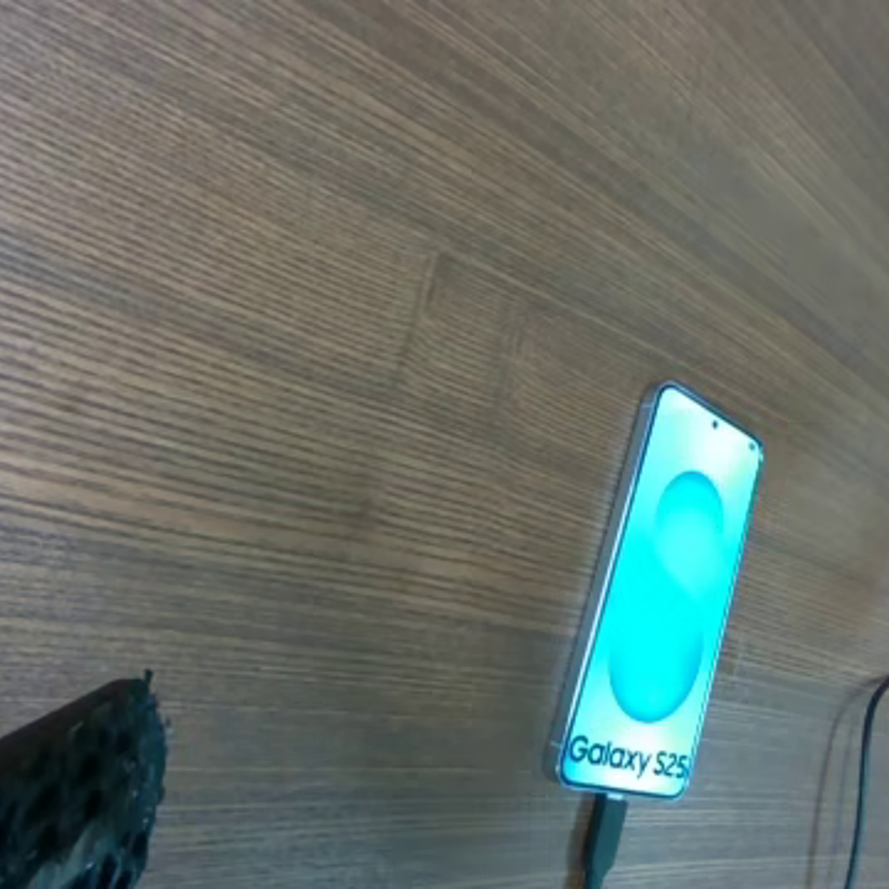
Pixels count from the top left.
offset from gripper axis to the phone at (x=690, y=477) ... Right 52 mm, down 72 mm
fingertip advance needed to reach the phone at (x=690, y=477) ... 197 mm
